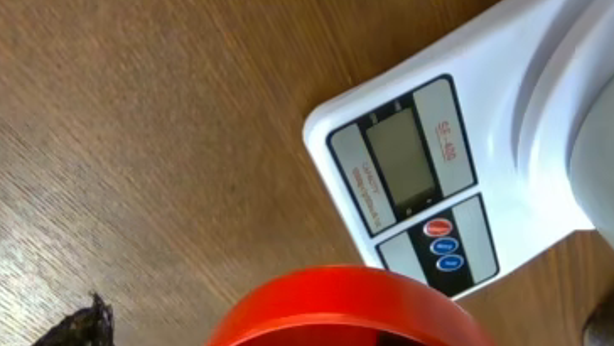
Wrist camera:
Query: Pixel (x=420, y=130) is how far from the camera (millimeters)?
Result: approx. 234 millimeters
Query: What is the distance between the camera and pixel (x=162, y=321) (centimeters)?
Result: approx. 25.8 centimeters
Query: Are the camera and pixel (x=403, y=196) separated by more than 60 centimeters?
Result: no
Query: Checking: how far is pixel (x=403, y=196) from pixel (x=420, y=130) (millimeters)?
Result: approx. 35 millimeters
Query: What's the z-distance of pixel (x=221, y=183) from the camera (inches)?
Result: approx. 9.0 inches
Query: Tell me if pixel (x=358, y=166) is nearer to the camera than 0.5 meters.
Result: yes
